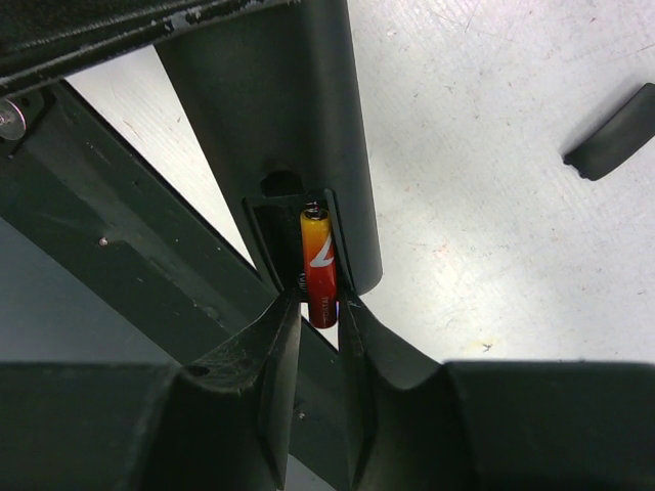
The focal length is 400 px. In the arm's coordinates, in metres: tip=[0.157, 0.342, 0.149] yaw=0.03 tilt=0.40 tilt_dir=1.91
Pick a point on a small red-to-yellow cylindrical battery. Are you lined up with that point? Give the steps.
Small red-to-yellow cylindrical battery: at (314, 219)
Spot straight below the gripper: (317, 294)
Error right in the picture ≈ 0.001 m
Error up in the picture ≈ 0.036 m
Picture right, in the arm's axes = (cos(yaw), sin(yaw)) = (cos(0.03), sin(0.03)) = (1.000, 0.030)
Picture up, in the arm's axes = (-sin(yaw), cos(yaw)) = (-0.030, 1.000)
Move = error right × picture right + error up × picture up = 0.001 × (1.000, 0.030) + 0.036 × (-0.030, 1.000) = (0.000, 0.036) m
New position = tip + move = (0.157, 0.342) + (0.000, 0.036) = (0.157, 0.378) m
Distance to move = √(0.000² + 0.036²) = 0.036 m
Lined up (within 0.02 m)? 0.036 ≥ 0.02, so no
